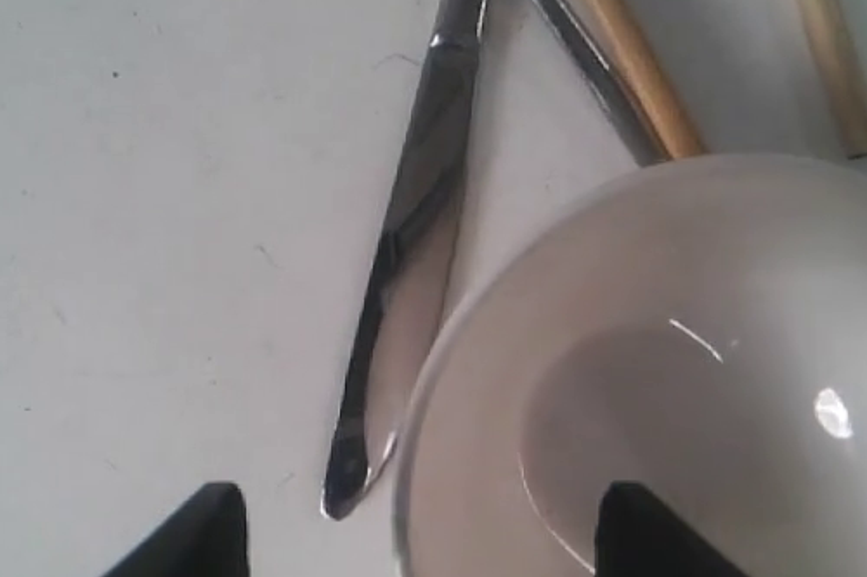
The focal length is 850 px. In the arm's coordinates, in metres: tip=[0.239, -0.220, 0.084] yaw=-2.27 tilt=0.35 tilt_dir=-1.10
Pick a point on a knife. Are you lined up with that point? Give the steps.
Knife: pixel (408, 252)
Where the gripper would land: (378, 452)
Offset right in the picture ≈ 0.007 m
Offset up in the picture ≈ 0.043 m
Picture right, in the arm's axes = (cos(yaw), sin(yaw)) = (cos(-2.27), sin(-2.27)) = (-0.644, -0.765)
Picture up, in the arm's axes = (-sin(yaw), cos(yaw)) = (0.765, -0.644)
Move = offset right * picture right + offset up * picture up = 0.007 * (-0.644, -0.765) + 0.043 * (0.765, -0.644) = (0.028, -0.033) m
Target = tip + move = (0.239, -0.220) + (0.028, -0.033) = (0.267, -0.253) m
Distance to move = sqrt(0.028^2 + (-0.033)^2) = 0.043 m
Lined up (within 0.02 m)? 0.043 >= 0.02, so no
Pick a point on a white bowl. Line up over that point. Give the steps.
White bowl: pixel (711, 390)
Where the gripper would land: (378, 452)
Offset right in the picture ≈ 0.071 m
Offset up in the picture ≈ 0.014 m
Picture right, in the arm's axes = (cos(yaw), sin(yaw)) = (cos(-2.27), sin(-2.27)) = (-0.644, -0.765)
Picture up, in the arm's axes = (-sin(yaw), cos(yaw)) = (0.765, -0.644)
Move = offset right * picture right + offset up * picture up = 0.071 * (-0.644, -0.765) + 0.014 * (0.765, -0.644) = (-0.035, -0.063) m
Target = tip + move = (0.239, -0.220) + (-0.035, -0.063) = (0.204, -0.283) m
Distance to move = sqrt((-0.035)^2 + (-0.063)^2) = 0.072 m
Lined up before moving (within 0.02 m)? 0.072 >= 0.02, so no
